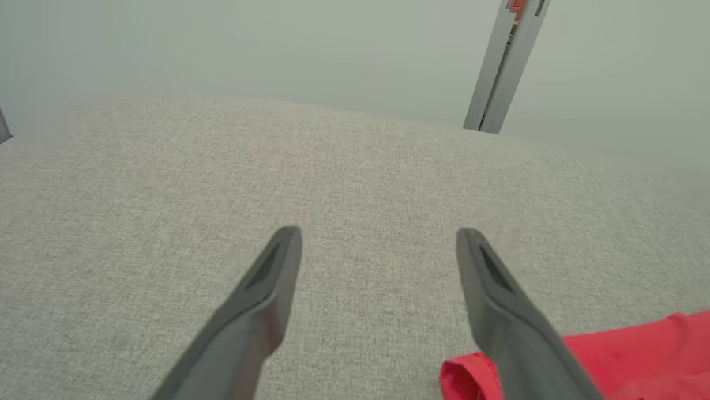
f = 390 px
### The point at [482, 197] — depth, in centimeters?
31.4

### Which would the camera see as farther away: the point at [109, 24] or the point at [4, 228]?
point at [109, 24]

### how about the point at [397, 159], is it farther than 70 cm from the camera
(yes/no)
no

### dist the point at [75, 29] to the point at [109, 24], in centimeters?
7.2

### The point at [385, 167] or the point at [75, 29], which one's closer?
point at [385, 167]

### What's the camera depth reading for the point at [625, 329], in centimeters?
20.7

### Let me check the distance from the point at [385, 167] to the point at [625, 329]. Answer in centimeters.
20.6

